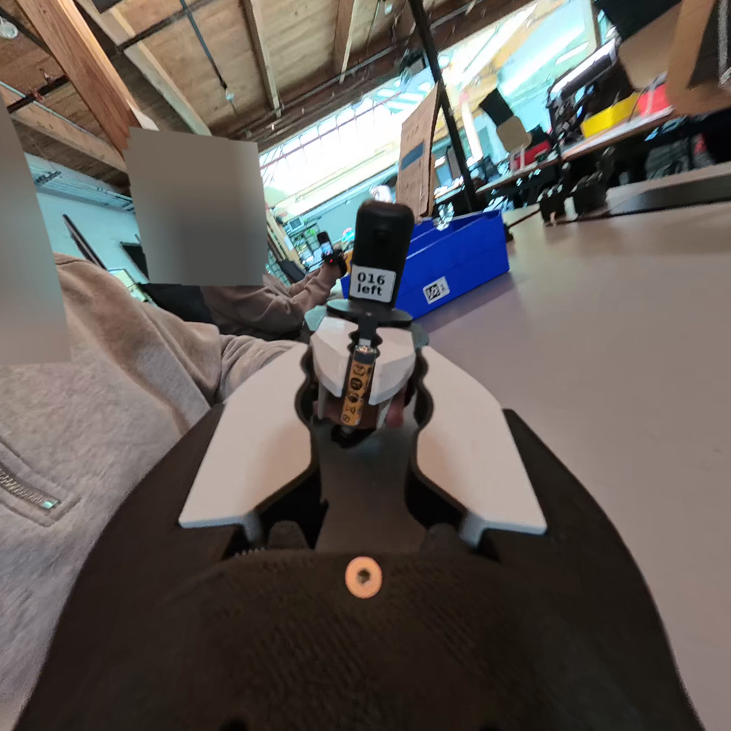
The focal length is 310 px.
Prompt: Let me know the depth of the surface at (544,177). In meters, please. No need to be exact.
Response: 2.22 meters.

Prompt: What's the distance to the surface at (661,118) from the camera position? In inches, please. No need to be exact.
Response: 54 inches.

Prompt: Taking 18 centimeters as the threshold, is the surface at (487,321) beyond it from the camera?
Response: Yep.

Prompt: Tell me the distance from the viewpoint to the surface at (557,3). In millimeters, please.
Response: 4975 millimeters.

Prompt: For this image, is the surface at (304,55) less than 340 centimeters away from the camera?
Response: Nope.

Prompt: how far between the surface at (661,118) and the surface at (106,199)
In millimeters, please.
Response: 6313 millimeters.

